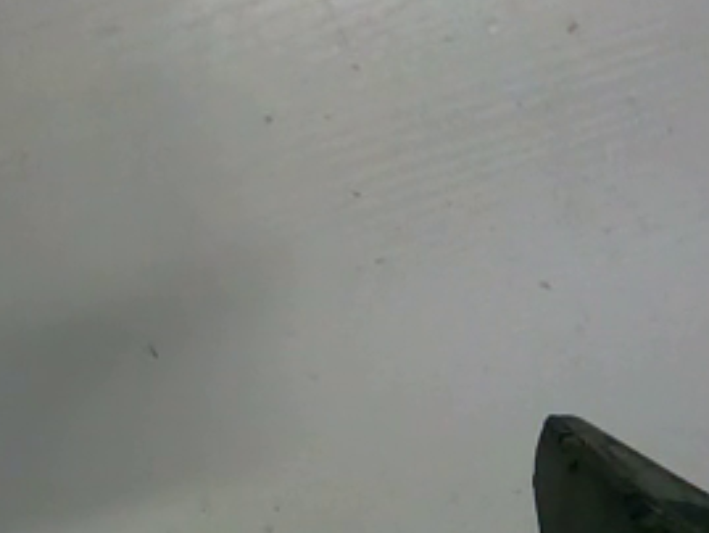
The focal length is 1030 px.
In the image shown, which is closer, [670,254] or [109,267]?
[109,267]

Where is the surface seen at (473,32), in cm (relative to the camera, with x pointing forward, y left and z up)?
(24.1, -2.7, 5.4)

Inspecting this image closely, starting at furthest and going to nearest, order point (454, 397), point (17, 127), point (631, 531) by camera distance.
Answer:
1. point (454, 397)
2. point (17, 127)
3. point (631, 531)

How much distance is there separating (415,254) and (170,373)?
66 millimetres

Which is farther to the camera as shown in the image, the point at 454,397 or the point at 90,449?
the point at 454,397

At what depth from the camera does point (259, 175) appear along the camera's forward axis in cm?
23.6

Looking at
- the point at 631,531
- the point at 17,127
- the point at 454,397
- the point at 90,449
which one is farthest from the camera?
the point at 454,397

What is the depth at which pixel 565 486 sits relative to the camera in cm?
13.3

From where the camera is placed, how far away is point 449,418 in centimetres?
26.8

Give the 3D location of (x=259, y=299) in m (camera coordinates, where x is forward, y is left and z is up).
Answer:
(0.244, 0.023, -0.008)

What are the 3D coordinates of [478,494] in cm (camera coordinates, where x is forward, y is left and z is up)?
(27.7, -3.3, -6.1)

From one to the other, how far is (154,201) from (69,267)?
0.96 inches

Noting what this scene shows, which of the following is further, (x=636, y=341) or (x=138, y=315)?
(x=636, y=341)

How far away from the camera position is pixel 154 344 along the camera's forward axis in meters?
0.240

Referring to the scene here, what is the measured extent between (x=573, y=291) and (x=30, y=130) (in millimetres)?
140

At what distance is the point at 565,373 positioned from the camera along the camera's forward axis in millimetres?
274

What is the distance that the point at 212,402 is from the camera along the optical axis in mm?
248

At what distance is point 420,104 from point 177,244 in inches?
2.56

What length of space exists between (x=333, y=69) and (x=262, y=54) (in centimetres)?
1.7

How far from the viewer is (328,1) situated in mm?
230

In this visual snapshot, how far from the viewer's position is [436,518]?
0.905ft

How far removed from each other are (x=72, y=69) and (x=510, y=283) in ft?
0.387

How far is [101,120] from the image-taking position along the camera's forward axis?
223 mm
